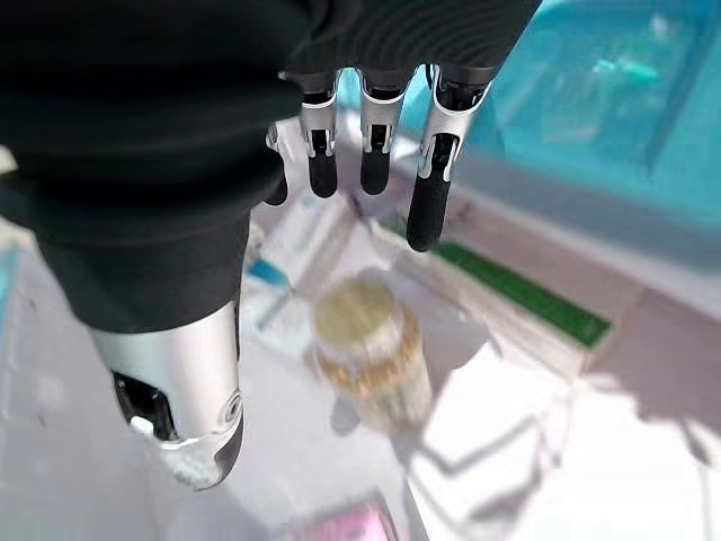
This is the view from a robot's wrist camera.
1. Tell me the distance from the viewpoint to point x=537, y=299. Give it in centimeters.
21.8 centimeters
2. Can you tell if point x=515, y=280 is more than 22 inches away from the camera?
No
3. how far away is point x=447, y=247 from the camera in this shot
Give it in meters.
0.255 meters
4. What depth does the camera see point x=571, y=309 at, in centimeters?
20.8 centimeters
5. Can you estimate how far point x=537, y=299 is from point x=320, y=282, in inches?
6.2 inches
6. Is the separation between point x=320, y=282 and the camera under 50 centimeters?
Yes
